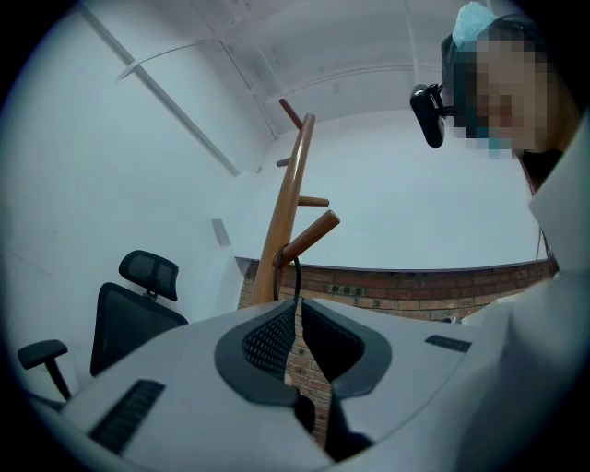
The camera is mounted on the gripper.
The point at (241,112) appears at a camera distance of 107 cm.
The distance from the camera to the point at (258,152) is 135 cm.
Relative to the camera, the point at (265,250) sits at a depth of 17 cm.
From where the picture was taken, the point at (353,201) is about 80 cm away.
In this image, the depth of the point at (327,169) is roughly 100 cm.
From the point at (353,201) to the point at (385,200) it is 19 cm.
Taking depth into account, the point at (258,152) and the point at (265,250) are 153 cm apart.
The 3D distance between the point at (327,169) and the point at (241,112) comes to 105 cm.
